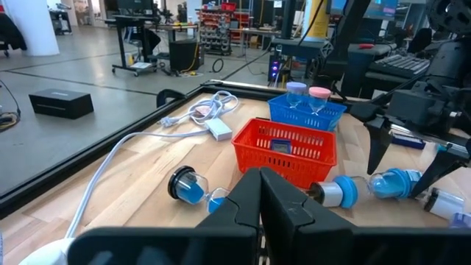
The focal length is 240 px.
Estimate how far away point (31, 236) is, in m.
0.259
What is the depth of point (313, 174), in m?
0.336
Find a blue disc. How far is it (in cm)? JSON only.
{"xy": [347, 185], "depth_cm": 31.5}
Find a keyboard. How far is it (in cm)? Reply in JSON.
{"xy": [405, 66], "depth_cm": 89.1}
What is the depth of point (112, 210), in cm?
30.2
